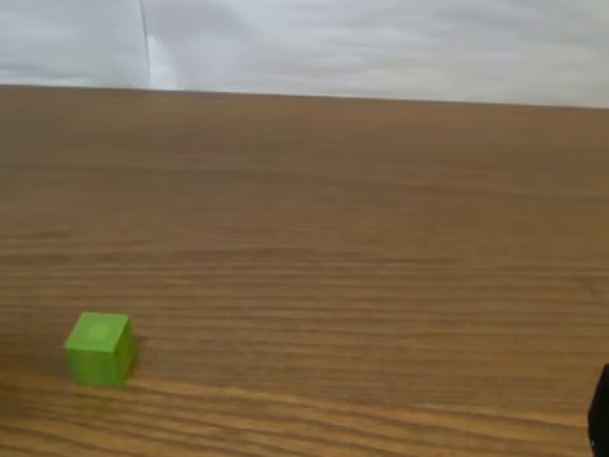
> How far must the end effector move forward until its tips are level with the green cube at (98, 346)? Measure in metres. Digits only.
0.159
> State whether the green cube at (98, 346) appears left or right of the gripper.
left
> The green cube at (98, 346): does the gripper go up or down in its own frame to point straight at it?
down
